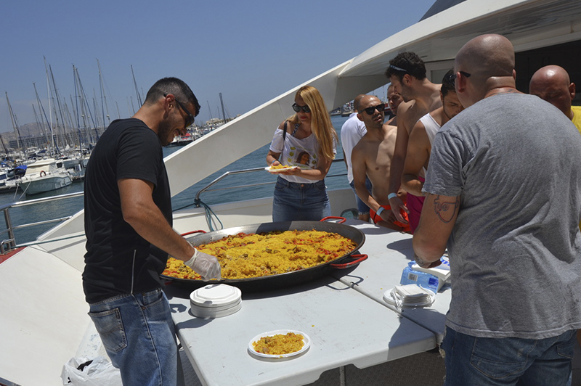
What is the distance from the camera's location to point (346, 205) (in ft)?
22.7

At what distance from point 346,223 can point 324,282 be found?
4.11 feet

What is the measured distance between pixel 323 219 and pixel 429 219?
2.02 meters

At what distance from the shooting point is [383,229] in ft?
10.7

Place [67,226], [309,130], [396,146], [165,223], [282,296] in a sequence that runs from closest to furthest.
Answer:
1. [165,223]
2. [282,296]
3. [396,146]
4. [309,130]
5. [67,226]

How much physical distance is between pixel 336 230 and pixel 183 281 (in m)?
1.21

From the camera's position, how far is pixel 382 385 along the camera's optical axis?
84.6 inches

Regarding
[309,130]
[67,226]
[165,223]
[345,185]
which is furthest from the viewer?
[345,185]

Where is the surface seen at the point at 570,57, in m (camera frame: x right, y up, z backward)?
(4.66, 2.25, -7.04)

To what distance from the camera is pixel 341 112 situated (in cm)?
1128

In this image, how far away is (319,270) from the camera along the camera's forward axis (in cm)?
228

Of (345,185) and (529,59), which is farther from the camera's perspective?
(345,185)

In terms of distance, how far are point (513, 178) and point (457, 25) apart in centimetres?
351

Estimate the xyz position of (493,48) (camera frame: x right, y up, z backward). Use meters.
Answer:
(0.63, 0.45, -1.32)

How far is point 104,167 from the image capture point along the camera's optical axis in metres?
1.73

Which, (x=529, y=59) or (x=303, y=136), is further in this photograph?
(x=529, y=59)

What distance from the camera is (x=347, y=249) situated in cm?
257

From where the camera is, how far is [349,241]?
2748 mm

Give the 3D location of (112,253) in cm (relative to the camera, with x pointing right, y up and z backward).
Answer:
(-75, -26, -179)

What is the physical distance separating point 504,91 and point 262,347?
1.25 metres

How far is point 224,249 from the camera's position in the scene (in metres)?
2.73

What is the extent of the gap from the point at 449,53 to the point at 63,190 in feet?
118

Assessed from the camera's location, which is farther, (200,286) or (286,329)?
(200,286)
